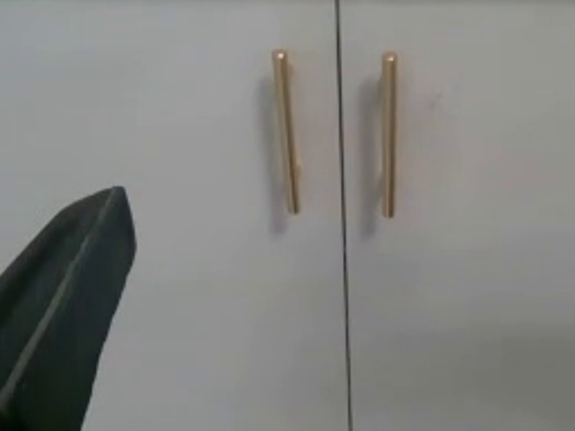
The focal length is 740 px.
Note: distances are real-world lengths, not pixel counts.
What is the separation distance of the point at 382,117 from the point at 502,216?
160 mm

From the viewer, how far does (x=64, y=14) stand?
570 millimetres

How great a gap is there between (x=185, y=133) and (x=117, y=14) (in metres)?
0.109

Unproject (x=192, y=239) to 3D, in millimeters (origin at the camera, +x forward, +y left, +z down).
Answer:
(698, 85, 22)

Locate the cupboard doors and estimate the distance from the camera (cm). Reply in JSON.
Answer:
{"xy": [540, 214], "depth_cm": 63.1}

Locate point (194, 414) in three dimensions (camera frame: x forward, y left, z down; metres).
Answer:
(0.873, 0.106, 0.235)

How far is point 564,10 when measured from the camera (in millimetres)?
513

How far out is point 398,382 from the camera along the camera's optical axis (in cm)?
79.8

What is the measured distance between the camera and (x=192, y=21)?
21.98 inches

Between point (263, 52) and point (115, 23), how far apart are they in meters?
0.112

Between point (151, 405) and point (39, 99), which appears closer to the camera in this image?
point (39, 99)

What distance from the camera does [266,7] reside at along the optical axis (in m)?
0.544

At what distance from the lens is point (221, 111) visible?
605 millimetres

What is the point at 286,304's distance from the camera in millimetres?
739

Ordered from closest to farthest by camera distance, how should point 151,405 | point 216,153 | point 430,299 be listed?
1. point 216,153
2. point 430,299
3. point 151,405

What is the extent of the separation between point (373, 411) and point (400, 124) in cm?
38.6

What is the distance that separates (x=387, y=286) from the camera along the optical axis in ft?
2.322

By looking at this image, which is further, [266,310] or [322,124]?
[266,310]
